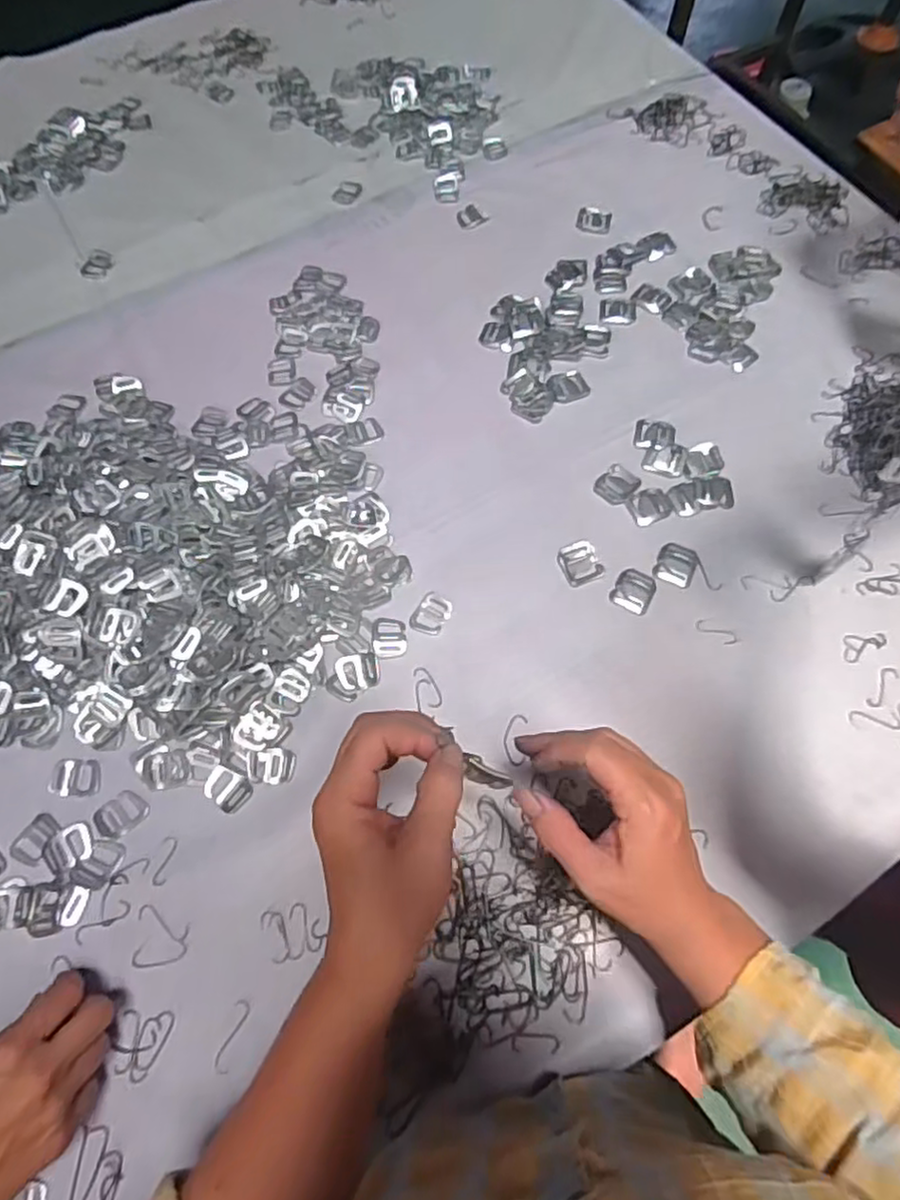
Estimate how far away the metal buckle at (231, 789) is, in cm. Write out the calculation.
Endpoints: (210, 773), (244, 803)
Actual size ≈ 3.3 cm
Size in the image = √((244 - 210)² + (803 - 773)²) = 45 px
Focal length ≈ 670 px
Distance = focal length · actual size / size in the image = 670 · 3.3 / 45 = 49.1 cm
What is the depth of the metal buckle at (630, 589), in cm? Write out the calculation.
Endpoints: (643, 573), (625, 611)
Actual size ≈ 3.4 cm
Size in the image = √((643 - 625)² + (611 - 573)²) = 42 px
Distance = focal length · actual size / size in the image = 670 · 3.4 / 42 = 54.2 cm
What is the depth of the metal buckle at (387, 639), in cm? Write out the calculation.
Endpoints: (387, 618), (387, 659)
Actual size ≈ 3.2 cm
Size in the image = 659 - 618 = 41 px
Distance = focal length · actual size / size in the image = 670 · 3.2 / 41 = 52.3 cm
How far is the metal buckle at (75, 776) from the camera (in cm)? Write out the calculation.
Endpoints: (51, 778), (100, 778)
Actual size ≈ 3.6 cm
Size in the image = 100 - 51 = 49 px
Distance = focal length · actual size / size in the image = 670 · 3.6 / 49 = 49.2 cm
